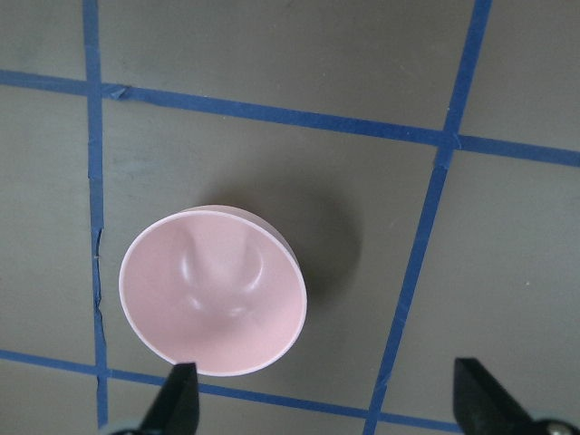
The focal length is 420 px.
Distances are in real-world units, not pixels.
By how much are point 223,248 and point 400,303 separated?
0.455 ft

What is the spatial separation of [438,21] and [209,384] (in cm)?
32.3

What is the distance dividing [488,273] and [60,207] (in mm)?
317

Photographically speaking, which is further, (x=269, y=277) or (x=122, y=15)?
(x=269, y=277)

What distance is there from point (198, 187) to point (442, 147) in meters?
0.17

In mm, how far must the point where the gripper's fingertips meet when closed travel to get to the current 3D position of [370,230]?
153

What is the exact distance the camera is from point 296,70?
0.26m

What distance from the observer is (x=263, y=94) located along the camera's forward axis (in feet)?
0.89

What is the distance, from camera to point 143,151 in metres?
0.29

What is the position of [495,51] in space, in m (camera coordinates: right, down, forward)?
(0.123, -0.101, 0.252)

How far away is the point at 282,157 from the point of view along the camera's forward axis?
28.5 cm

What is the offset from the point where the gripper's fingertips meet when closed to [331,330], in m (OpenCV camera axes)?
(0.019, 0.030, 0.170)

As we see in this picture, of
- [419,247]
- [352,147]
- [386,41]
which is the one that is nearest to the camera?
[386,41]

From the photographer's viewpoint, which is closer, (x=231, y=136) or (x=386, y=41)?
(x=386, y=41)

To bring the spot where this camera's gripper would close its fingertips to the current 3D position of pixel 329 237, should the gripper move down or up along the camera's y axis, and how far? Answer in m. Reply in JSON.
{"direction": "up", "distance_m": 0.044}

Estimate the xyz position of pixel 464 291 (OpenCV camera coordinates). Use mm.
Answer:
(128, 53, 310)

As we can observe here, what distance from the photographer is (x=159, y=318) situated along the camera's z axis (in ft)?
0.97

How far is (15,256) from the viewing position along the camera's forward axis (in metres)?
0.33

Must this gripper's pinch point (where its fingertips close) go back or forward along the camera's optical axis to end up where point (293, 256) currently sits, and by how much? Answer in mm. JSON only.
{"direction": "forward", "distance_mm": 91}

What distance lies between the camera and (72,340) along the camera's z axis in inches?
13.92

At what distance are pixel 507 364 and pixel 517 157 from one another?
6.55 inches

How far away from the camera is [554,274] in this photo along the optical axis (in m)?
0.30

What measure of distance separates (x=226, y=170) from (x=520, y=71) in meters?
0.20

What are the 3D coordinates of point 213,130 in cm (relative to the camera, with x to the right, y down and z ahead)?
(-5.2, -6.0, 28.2)

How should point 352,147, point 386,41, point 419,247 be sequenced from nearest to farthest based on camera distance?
point 386,41 < point 352,147 < point 419,247

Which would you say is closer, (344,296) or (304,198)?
(304,198)

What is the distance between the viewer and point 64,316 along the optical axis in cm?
34.5
